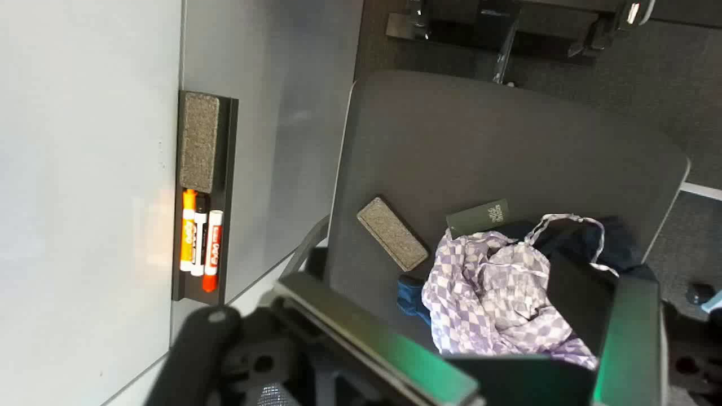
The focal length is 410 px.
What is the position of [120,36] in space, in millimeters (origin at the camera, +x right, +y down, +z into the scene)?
(-251, -174, 429)

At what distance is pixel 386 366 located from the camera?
8.1 centimetres

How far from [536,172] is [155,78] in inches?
20.73

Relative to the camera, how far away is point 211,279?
0.600m

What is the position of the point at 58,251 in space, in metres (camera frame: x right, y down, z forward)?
(-0.301, 0.046, 0.410)

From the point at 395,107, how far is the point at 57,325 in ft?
1.661

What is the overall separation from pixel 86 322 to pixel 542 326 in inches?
22.46

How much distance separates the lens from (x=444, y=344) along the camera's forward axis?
0.640 m

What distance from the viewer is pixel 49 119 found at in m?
0.372

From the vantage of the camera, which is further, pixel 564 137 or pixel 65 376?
pixel 564 137

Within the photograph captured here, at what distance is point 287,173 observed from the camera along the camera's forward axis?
3.274 ft

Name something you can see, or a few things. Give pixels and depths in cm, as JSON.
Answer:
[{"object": "dark tag", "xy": [478, 218], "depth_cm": 64.6}, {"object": "grey eraser", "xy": [393, 232], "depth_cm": 66.7}]

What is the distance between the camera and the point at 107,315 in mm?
495

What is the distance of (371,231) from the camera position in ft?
2.211

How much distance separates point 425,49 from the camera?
127.7 cm

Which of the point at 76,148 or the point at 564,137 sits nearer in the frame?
the point at 76,148

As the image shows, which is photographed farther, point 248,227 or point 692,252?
point 692,252

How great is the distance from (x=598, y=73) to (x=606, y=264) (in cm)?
84.2
